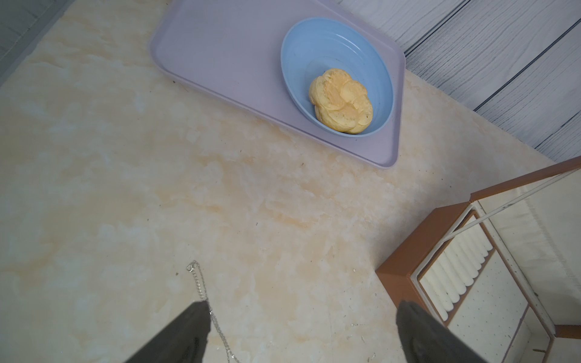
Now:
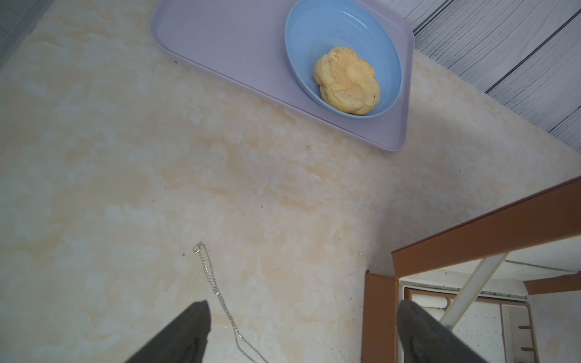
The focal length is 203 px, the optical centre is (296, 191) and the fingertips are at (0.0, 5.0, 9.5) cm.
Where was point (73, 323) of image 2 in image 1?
[61, 347]
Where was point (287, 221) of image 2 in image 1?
[281, 239]
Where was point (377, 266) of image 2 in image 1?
[371, 282]
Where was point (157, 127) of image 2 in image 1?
[154, 145]
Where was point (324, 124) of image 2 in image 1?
[318, 142]
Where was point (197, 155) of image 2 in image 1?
[192, 173]
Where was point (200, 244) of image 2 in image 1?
[194, 263]
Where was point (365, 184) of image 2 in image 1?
[358, 200]
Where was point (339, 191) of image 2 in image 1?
[333, 208]
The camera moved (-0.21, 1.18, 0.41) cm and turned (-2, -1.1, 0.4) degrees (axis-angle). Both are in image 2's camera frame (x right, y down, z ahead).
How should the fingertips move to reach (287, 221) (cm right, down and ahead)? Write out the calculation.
Same point in image 1: (281, 239)
Lens distortion: small, but non-square pixels can throw off triangulation
Depth by eye ≈ 25.6 cm
Right of the camera ≈ -1.3 cm
Down from the camera ≈ 3.6 cm
Offset = (right, down, depth) − fingertips = (-1.3, 3.6, 25.6) − (0.0, 5.0, 9.5) = (-1.3, -1.4, 16.1) cm
Would the fingertips close on that exact spot? no
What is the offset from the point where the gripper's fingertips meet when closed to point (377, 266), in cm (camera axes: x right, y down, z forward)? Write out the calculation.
Same point in image 1: (371, 282)
Lens distortion: small
Corrected for the turn = (371, 282) rotated by (2, 1.1, -0.4) degrees = (375, 274)
Shift in y = 274 − 266 = 8 px, too small to triangulate
Depth by eye ≈ 28.3 cm
Right of the camera ≈ 11.2 cm
Down from the camera ≈ 9.7 cm
Offset = (right, down, depth) − fingertips = (11.2, 9.7, 28.3) − (0.0, 5.0, 9.5) = (11.2, 4.7, 18.8) cm
Would the fingertips close on that exact spot? no
